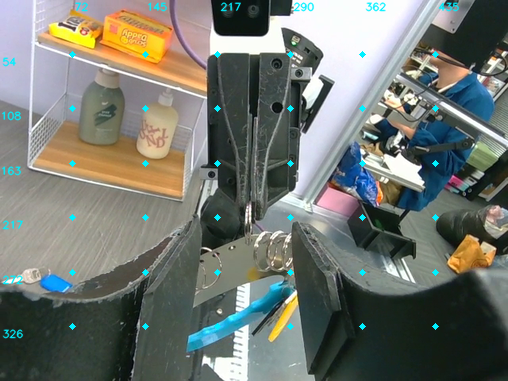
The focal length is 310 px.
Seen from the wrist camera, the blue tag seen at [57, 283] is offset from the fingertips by 27.8 cm left.
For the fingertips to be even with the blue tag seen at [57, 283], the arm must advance 10.2 cm.
